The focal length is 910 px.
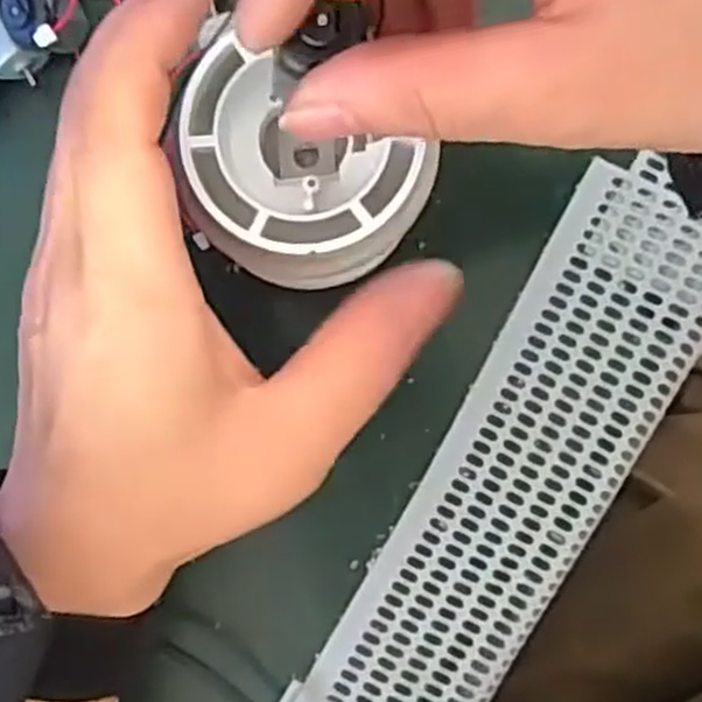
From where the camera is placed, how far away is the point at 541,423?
283 mm

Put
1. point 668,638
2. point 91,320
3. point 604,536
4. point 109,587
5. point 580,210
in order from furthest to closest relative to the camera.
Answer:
point 604,536, point 668,638, point 580,210, point 109,587, point 91,320

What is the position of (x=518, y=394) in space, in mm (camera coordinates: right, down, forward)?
(50, 13, 283)

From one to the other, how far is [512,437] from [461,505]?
2.6 cm

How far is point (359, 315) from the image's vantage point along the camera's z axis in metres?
0.186

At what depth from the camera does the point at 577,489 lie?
0.283 meters

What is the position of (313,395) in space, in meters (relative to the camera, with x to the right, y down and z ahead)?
(-0.008, 0.009, 0.188)

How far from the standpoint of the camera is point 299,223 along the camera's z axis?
197 millimetres

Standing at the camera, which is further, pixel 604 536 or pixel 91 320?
pixel 604 536

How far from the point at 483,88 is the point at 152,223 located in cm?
6.6

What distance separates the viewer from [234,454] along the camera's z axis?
19.1 cm

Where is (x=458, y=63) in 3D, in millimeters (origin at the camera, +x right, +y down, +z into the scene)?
(17, -47, 150)

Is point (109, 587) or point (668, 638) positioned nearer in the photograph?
point (109, 587)

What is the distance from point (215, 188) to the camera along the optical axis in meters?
0.196

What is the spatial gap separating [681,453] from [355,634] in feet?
0.569

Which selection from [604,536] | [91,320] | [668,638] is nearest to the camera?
[91,320]

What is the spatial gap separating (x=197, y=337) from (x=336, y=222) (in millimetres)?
42

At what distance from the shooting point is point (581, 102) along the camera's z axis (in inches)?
5.71

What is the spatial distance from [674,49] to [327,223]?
0.084 meters

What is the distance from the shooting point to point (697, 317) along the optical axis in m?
0.279

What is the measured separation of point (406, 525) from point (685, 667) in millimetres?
109

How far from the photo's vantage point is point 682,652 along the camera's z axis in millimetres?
317
